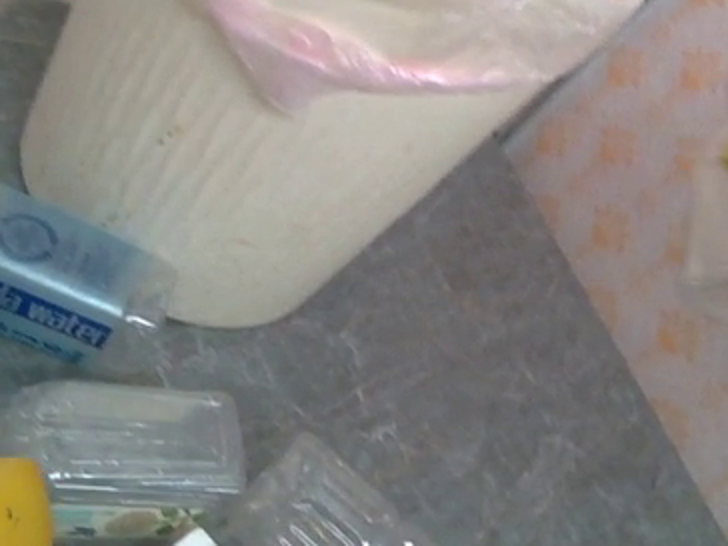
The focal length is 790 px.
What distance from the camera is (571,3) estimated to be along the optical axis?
31.1 cm

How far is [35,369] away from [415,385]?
0.853 feet

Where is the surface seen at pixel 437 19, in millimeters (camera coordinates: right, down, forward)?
(29, -103, 309)

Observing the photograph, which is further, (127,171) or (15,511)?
(127,171)

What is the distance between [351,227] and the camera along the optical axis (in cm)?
43.7

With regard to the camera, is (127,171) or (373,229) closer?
(127,171)

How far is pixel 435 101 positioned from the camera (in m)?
0.356

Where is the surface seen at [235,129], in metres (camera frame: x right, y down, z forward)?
(-0.060, -0.068, 0.370)

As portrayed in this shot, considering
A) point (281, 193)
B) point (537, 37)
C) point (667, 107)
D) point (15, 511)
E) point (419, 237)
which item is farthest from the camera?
point (667, 107)

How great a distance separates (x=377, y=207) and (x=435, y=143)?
2.22 inches

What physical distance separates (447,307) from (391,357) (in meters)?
0.100

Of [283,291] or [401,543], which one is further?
[283,291]

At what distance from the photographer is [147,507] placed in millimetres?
356

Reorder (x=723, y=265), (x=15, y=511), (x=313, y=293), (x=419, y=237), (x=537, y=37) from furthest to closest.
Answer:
(x=419, y=237)
(x=313, y=293)
(x=723, y=265)
(x=537, y=37)
(x=15, y=511)

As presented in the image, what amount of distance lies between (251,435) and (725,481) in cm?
52.6

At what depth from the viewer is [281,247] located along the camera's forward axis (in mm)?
434

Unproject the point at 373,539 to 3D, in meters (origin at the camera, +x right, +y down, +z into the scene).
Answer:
(0.005, 0.131, 0.404)

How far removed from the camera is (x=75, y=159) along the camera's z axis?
42.8 cm

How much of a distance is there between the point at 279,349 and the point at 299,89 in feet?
0.721

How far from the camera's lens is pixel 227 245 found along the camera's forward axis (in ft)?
1.401

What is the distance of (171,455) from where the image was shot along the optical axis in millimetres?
362

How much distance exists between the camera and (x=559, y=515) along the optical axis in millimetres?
582

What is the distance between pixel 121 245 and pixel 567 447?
1.296ft
